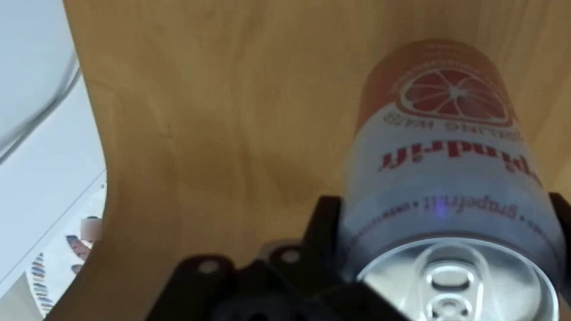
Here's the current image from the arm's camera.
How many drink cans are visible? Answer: There is one drink can.
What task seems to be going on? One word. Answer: Grasping
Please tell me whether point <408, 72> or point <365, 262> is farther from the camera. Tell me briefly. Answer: I think point <408, 72>.
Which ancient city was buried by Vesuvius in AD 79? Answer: Pompeii
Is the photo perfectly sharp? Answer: No, it looks somewhat soft and blurry.
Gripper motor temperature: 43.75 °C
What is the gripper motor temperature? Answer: 43.75 °C
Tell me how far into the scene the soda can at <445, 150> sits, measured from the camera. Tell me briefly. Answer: It's about 13.2 cm away.
